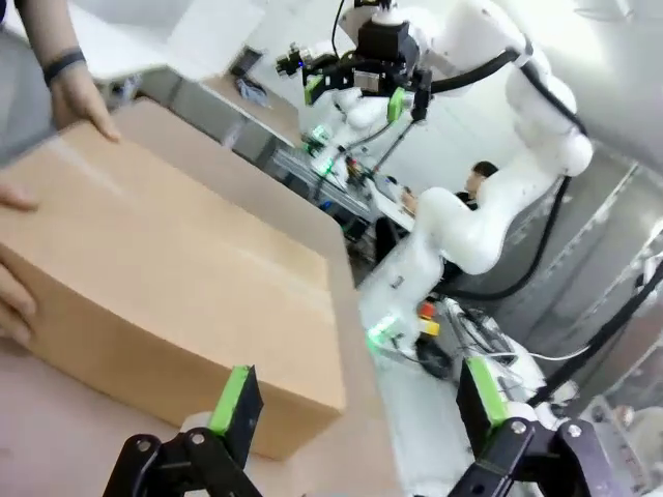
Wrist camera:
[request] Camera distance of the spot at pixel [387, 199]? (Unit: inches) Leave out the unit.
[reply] 85.3
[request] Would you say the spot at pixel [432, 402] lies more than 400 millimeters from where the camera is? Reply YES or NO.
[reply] YES
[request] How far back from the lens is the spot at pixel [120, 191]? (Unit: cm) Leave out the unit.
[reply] 31.4
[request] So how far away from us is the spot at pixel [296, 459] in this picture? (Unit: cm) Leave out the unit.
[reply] 34.5
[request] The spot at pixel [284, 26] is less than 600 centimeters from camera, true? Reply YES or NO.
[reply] YES
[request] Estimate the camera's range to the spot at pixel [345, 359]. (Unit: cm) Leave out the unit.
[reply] 54.1
